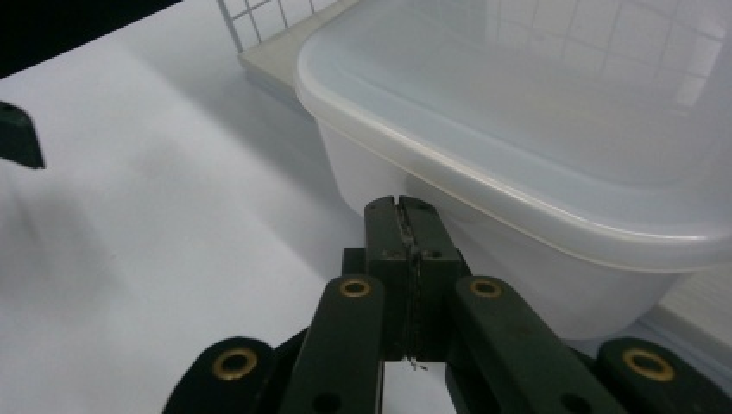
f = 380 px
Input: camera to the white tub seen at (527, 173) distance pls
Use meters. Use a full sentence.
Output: Looking through the camera, the white tub seen at (527, 173) is about 0.090 m away.
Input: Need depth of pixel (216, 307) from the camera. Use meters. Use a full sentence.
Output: From the lens, pixel (216, 307) is about 0.158 m away.
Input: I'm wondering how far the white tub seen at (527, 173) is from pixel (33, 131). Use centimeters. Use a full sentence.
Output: Measured in 3D, the distance from pixel (33, 131) to the white tub seen at (527, 173) is 17.2 cm.
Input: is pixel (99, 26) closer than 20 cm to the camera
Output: No.
